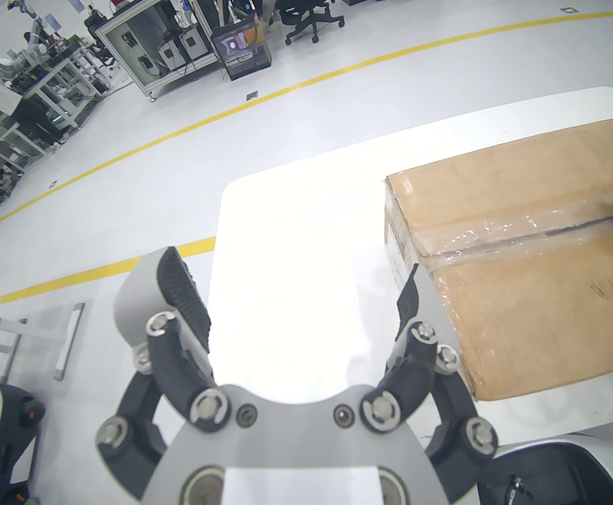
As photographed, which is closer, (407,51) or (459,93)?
(459,93)

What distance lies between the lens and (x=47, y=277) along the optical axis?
5.689 feet

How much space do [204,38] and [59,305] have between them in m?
2.930

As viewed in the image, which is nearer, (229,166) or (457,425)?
(457,425)

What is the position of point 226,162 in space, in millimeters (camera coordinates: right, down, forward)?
(-538, -684, 1697)

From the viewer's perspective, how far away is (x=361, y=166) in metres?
0.511

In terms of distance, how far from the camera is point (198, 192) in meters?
1.630

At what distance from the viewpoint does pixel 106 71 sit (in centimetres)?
399.3

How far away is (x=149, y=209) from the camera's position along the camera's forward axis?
5.624 ft

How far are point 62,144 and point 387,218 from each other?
496.8cm

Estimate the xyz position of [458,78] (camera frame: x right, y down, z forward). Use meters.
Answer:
(1.074, -1.183, 1.439)

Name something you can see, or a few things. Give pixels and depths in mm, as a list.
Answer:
- box (507,248): 201 mm

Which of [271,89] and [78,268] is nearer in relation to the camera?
[78,268]

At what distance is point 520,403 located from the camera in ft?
0.853

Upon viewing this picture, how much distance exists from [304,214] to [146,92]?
342.6 cm

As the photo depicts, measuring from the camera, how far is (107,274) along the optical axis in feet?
5.000

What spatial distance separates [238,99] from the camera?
2104mm

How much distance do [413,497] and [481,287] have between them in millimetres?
199
